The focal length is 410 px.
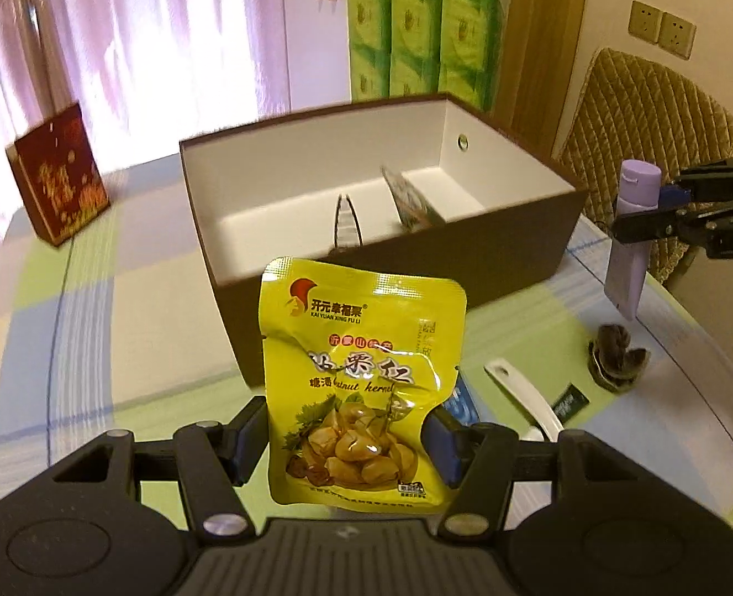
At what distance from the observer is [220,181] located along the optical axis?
43.4 cm

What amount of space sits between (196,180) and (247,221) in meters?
0.079

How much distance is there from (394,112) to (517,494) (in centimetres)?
43.2

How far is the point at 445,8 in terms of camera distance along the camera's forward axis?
0.487 meters

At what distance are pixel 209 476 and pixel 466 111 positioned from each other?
50.0 centimetres

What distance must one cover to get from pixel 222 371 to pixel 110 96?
130.2 centimetres

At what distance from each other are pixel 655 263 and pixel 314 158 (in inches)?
30.28

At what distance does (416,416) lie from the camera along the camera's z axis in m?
0.144

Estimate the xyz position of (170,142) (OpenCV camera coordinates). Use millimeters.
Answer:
(-719, -582, 1331)

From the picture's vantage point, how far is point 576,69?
844mm

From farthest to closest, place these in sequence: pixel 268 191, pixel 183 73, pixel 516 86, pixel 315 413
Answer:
pixel 183 73, pixel 516 86, pixel 268 191, pixel 315 413

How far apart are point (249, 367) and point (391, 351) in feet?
0.589

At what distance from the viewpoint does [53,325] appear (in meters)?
0.346

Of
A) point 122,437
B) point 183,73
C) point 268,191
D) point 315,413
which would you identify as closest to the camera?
point 122,437

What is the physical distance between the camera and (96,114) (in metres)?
1.076

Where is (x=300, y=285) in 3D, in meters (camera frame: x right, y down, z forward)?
(-0.025, -0.005, 0.153)

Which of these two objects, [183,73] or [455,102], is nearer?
[455,102]

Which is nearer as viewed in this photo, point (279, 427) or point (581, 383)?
point (279, 427)

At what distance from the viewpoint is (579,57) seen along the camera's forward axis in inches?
32.22

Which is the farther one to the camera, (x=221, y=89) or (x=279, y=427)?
(x=221, y=89)

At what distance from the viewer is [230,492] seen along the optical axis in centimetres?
6.6

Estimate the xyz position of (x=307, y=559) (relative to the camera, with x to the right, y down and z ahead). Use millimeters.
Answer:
(-8, 38, 51)

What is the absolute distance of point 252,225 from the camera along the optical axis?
0.464 meters
